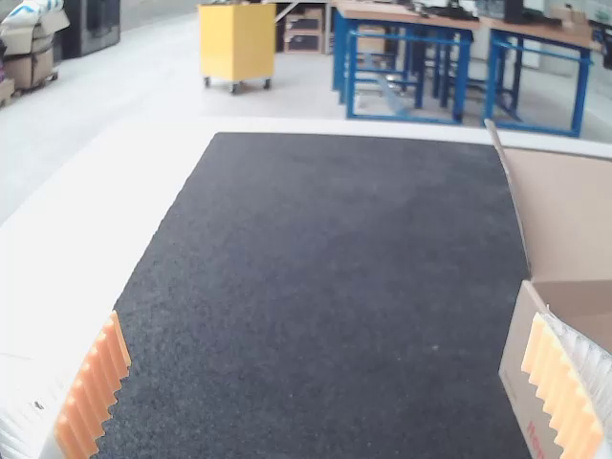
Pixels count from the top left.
Input: How far away does pixel <537, 230> sit from the point where this was shot? Answer in inches. Tell me briefly.
Output: 14.9 inches, roughly.
Input: Guess how far pixel <62, 101> is from the lens. Answer in inches. Answer in a sentence.
Output: Its depth is about 185.7 inches.
Input: Along the camera's depth axis, how much farther is pixel <316, 82> than pixel <375, 431>? Answer in inches. Tell me briefly.
Output: About 190.0 inches further away.
Input: What depth would a depth sensor at the camera report for pixel <53, 94>? Answer in inches. Tell me briefly.
Output: Close to 201.2 inches.
Input: How far do you reckon pixel <537, 230> is from pixel <316, 82>? Answer in inches. Answer in a sentence.
Output: They're about 198.9 inches apart.
Input: Pixel <375, 431> and pixel <53, 94>: distance? Answer in inches. Answer in a sentence.
Output: I'd say 238.1 inches.
